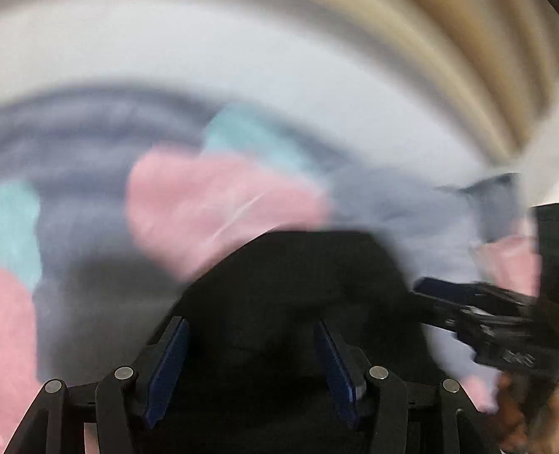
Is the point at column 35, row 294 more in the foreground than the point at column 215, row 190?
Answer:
Yes
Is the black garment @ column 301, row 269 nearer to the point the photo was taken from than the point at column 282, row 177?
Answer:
Yes
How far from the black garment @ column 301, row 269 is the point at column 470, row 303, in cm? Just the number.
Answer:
15.6
